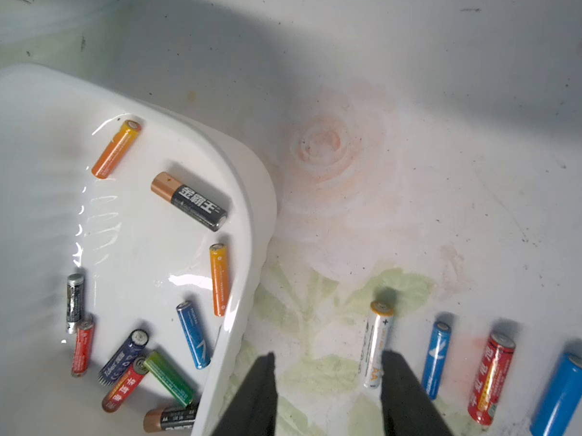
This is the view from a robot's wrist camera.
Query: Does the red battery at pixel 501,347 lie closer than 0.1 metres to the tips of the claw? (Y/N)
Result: N
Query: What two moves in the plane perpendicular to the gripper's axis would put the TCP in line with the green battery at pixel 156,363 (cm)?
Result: left: 11.8, down: 12.7
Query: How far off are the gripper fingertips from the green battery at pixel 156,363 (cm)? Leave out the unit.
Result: 19.6
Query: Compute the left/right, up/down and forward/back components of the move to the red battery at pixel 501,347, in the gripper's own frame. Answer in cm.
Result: right: 10.0, down: 7.0, forward: 6.0
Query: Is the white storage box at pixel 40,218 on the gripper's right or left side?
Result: left
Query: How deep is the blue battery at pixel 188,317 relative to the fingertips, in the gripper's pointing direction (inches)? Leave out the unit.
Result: 3.9
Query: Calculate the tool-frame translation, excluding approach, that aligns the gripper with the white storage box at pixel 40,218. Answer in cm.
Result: left: 18.7, down: 3.1
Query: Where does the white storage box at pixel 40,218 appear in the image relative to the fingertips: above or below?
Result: above
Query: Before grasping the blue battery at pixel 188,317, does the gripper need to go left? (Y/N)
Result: Y
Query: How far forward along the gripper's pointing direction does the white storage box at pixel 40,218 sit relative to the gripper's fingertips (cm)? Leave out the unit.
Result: 11.9
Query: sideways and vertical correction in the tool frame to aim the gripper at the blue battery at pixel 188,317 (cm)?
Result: left: 9.1, down: 9.3
